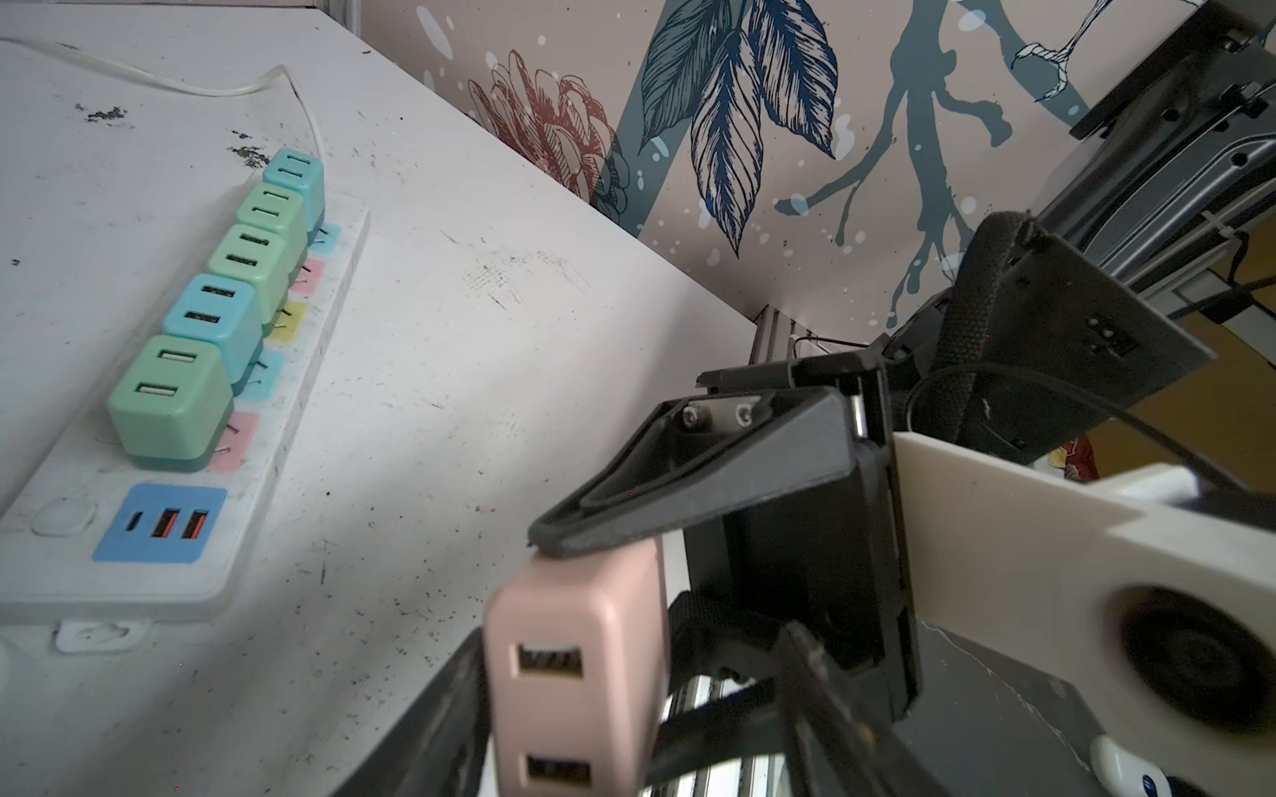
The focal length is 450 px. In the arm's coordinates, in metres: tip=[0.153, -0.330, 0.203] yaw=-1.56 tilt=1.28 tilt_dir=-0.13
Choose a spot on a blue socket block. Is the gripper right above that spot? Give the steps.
Blue socket block: at (166, 519)
Going straight down, the gripper lands at: (631, 647)
Error right in the picture ≈ -0.154 m
Error up in the picture ≈ 0.075 m
Picture right, in the arm's axes = (cos(yaw), sin(yaw)) = (cos(-1.56), sin(-1.56)) = (0.011, -1.000)
Picture up, in the arm's axes = (-sin(yaw), cos(yaw)) = (1.000, 0.011)
Move = error right × picture right + error up × picture up = -0.154 × (0.011, -1.000) + 0.075 × (1.000, 0.011) = (0.073, 0.155) m
Target = tip + move = (0.153, -0.330) + (0.073, 0.155) = (0.226, -0.175) m
Length of the move = √(0.073² + 0.155²) = 0.171 m
Lined up (within 0.02 m)? 0.171 ≥ 0.02, so no
